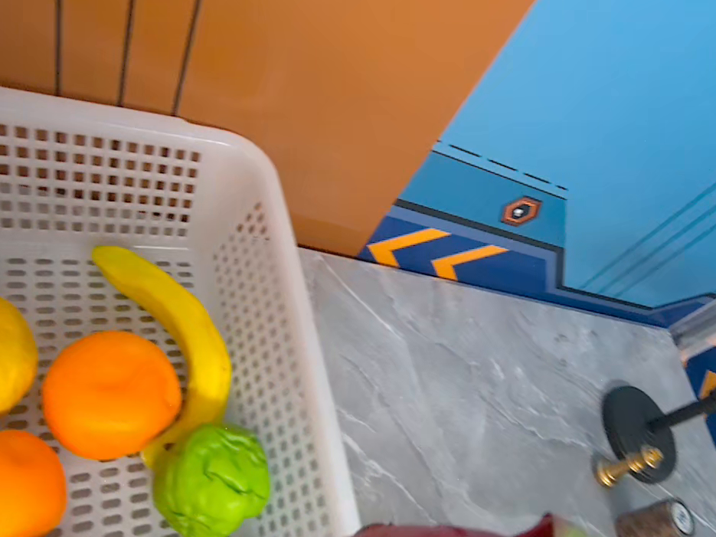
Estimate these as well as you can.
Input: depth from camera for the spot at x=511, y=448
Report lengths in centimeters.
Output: 51 cm.
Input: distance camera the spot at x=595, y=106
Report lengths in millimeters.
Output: 436 mm.
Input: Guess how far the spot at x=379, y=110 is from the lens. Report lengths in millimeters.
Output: 428 mm.
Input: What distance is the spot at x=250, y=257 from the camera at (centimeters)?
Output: 41 cm.
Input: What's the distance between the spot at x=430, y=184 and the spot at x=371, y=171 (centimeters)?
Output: 6 cm.
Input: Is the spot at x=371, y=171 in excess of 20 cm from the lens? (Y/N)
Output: Y.
